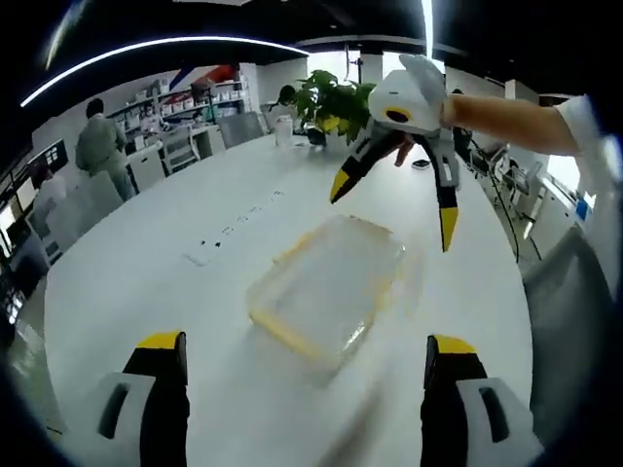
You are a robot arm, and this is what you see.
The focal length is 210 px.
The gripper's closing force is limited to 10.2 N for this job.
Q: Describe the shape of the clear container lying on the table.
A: Rectangular
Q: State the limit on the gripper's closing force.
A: 10.2 N
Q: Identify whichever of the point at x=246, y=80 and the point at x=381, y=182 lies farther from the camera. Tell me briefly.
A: the point at x=246, y=80
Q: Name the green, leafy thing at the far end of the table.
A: A plant
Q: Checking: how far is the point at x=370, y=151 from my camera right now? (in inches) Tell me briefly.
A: 9.1 inches, roughly.
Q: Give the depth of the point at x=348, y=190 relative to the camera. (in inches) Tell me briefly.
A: It's 10.6 inches away.
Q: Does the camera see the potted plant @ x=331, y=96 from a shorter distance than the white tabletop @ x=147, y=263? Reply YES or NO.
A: NO.
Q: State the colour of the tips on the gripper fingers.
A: Yellow
